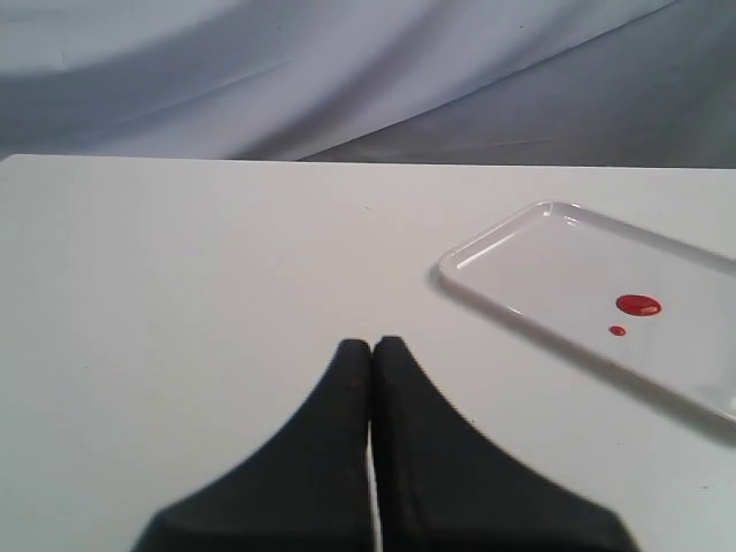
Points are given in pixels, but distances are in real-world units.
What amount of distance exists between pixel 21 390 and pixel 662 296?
47.6 centimetres

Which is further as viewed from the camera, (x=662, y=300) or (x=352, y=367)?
(x=662, y=300)

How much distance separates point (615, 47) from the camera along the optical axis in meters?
1.086

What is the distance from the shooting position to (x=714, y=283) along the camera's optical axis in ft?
1.536

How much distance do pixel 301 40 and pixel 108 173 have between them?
1.579ft

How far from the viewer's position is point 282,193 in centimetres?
63.7

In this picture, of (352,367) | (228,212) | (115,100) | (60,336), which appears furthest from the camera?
(115,100)

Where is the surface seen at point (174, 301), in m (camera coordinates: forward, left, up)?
(0.463, 0.156, -0.042)

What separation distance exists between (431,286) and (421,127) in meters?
0.764

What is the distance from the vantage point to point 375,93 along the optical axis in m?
1.138

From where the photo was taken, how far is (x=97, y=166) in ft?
2.366

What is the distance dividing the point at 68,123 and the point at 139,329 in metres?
0.747

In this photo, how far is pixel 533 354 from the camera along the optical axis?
0.396 metres

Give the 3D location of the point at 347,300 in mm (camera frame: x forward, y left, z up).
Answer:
(457, 15, -41)

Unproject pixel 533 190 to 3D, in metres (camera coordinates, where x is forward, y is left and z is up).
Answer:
(0.634, -0.187, 0.067)

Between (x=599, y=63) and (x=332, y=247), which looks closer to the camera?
(x=332, y=247)

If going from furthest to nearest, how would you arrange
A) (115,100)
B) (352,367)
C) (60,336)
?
(115,100)
(60,336)
(352,367)

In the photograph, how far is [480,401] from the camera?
14.20 inches

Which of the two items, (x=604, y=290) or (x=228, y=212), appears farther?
(x=228, y=212)

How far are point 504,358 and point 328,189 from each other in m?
0.323

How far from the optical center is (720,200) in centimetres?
59.4

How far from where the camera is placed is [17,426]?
1.167ft

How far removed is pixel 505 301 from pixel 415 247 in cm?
10.9
